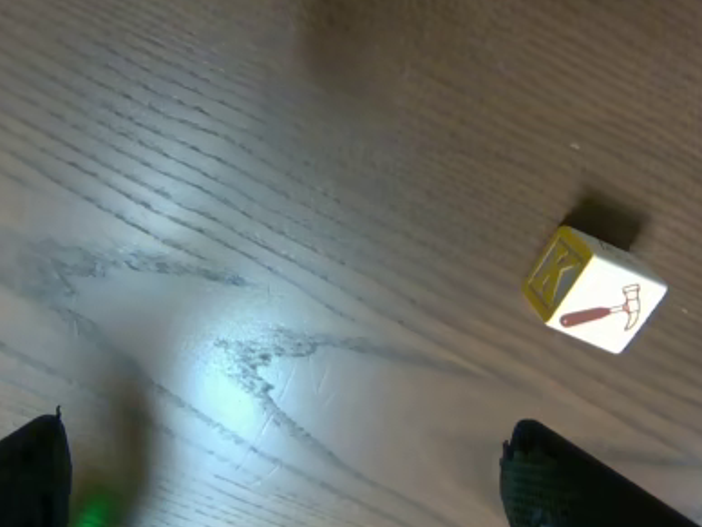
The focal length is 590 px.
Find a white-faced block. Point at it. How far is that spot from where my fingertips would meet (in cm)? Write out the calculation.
Where the fingertips would meet: at (281, 450), depth ≈ 9.5 cm
White-faced block: at (594, 292), depth ≈ 19.8 cm
Ahead = object depth - fingertip depth = 19.8 - 9.5 = 10.3 cm
Right of the fingertips ≈ 10.5 cm
Down from the fingertips ≈ -1.7 cm
Total distance = √(ahead² + right² + down²) = √(10.3² + 10.5² + (-1.7)²) = 14.8 cm
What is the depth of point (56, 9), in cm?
19.9
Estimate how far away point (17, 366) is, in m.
0.253
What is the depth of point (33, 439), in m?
0.085
